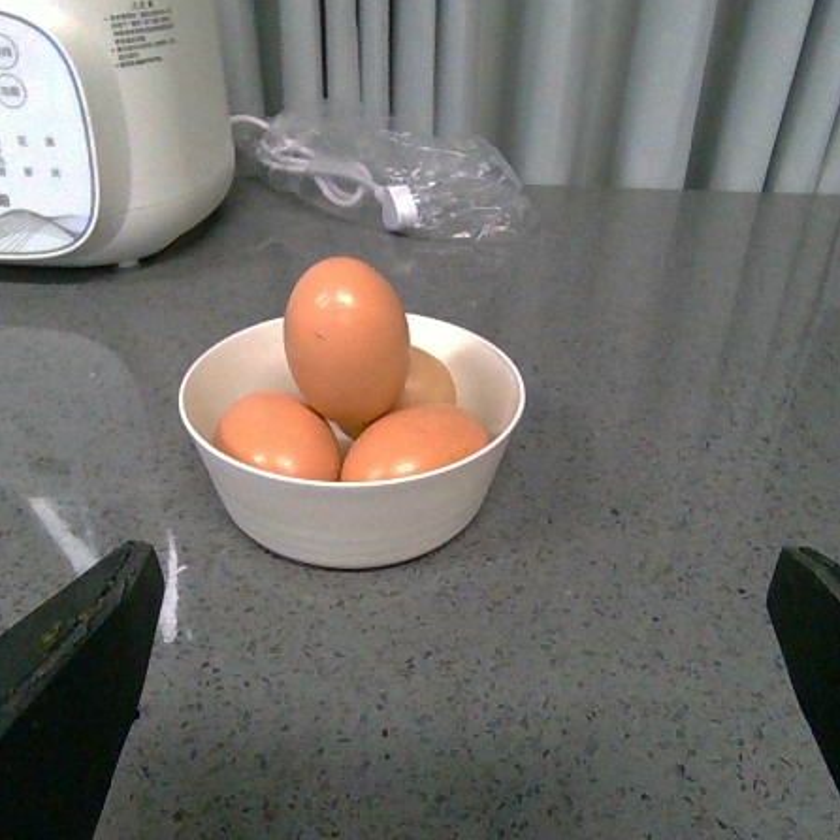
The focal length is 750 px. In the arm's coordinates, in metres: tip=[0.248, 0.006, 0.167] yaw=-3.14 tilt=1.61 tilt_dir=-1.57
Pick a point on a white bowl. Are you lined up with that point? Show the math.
White bowl: pixel (328, 524)
Going straight down, the gripper lands: below the picture
Offset right in the picture ≈ -0.029 m
Offset up in the picture ≈ 0.104 m
Picture right, in the arm's axes = (cos(yaw), sin(yaw)) = (cos(-3.14), sin(-3.14)) = (-1.000, -0.002)
Picture up, in the arm's axes = (-sin(yaw), cos(yaw)) = (0.002, -1.000)
Move = offset right * picture right + offset up * picture up = -0.029 * (-1.000, -0.002) + 0.104 * (0.002, -1.000) = (0.029, -0.104) m
Target = tip + move = (0.248, 0.006) + (0.029, -0.104) = (0.277, -0.098) m
Distance to move = sqrt(0.029^2 + (-0.104)^2) = 0.108 m
Lined up (within 0.02 m)? 0.108 >= 0.02, so no
